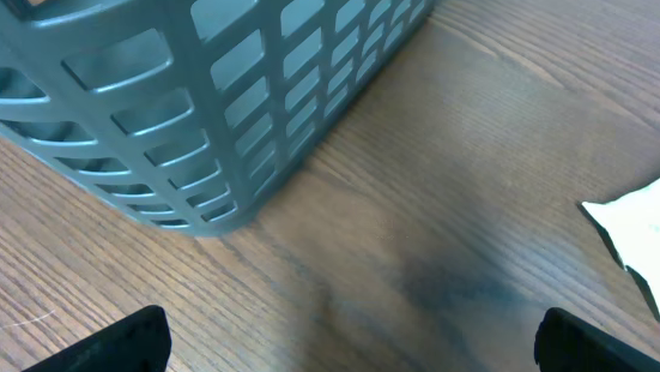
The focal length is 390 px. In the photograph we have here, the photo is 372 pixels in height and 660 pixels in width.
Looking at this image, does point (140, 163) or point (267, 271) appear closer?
point (140, 163)

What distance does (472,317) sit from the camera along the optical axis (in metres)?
0.229

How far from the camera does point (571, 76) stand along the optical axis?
12.65 inches

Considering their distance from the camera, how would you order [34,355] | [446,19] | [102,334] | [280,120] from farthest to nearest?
[446,19] > [34,355] > [280,120] > [102,334]

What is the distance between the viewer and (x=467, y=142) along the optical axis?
29.0cm

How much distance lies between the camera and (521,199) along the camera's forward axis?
266 millimetres

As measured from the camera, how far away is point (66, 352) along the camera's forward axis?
0.074 m

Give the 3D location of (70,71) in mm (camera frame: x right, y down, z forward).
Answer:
(-67, -30, 104)

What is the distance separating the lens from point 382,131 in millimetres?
296

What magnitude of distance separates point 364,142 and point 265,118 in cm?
10.6

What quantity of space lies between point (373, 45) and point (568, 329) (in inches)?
8.36

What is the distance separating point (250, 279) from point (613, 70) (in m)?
0.346

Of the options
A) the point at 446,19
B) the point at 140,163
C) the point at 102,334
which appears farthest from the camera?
the point at 446,19

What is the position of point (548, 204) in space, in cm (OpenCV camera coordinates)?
(15.3, 1.3, 26.4)

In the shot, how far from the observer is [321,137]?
29.2 centimetres

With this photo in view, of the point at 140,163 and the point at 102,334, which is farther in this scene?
the point at 140,163

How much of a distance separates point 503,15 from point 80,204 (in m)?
0.386

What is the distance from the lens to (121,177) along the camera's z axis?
0.533ft

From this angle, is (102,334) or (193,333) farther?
(193,333)

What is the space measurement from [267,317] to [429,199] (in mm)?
131

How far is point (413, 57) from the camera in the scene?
0.333 meters

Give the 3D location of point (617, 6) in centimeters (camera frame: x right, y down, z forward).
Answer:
(28.2, -17.6, 36.5)

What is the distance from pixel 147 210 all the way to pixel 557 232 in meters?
0.254
